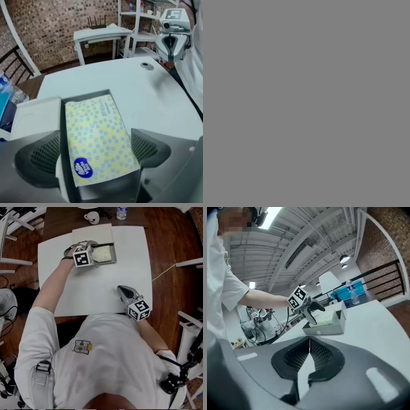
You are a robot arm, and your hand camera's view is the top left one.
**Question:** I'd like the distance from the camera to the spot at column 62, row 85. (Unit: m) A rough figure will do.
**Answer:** 0.28 metres

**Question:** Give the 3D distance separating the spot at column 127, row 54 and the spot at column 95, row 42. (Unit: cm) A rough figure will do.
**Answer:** 82 centimetres

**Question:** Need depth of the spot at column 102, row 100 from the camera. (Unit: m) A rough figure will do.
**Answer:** 0.14 metres

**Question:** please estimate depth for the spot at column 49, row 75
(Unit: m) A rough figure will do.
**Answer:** 0.32 metres

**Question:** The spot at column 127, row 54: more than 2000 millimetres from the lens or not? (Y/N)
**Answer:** N

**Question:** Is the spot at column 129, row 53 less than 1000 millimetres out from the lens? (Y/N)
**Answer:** N

